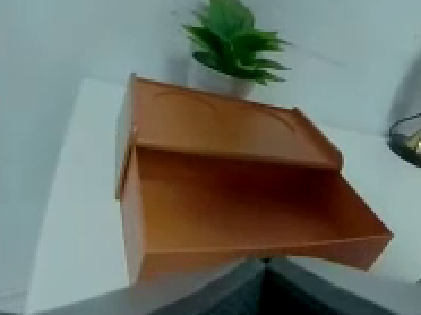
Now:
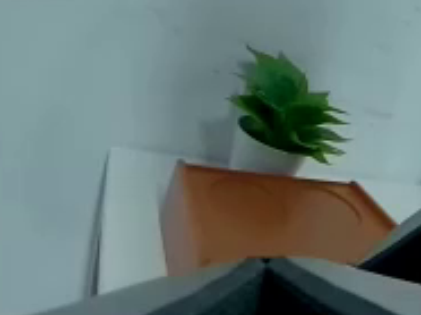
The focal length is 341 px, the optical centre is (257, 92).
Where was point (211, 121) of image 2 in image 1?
[174, 58]
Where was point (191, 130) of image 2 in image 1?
[152, 64]
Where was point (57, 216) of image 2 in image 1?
[35, 147]
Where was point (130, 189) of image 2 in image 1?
[94, 109]
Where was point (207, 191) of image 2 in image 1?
[152, 97]
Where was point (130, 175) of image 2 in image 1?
[96, 100]
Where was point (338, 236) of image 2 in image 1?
[267, 141]
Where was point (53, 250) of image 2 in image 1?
[31, 181]
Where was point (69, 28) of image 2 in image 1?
out of view
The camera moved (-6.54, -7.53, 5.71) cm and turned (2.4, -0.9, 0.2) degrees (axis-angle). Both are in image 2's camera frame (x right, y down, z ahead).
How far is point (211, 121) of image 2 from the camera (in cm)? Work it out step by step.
Match in image 1: (174, 58)
Lens distortion: small
Corrected for the turn = (174, 58) rotated by (-2.4, 0.9, -0.2) degrees = (180, 73)
Disparity in y = 73 - 121 = -48 px
Pixels from centre = 73 - 92 = -19 px
Depth = (focal length · move down - pixels from centre · move ahead) / disparity = (341 · (-7.53) - (-19) · 5.71) / (-48) = (-2567.73 - (-108.49)) / (-48) = -2459.24 / (-48) = 51.2 cm
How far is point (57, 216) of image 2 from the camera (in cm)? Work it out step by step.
Match in image 1: (35, 147)
Lens distortion: too large to triangulate
Depth by eye ≈ 47.6 cm
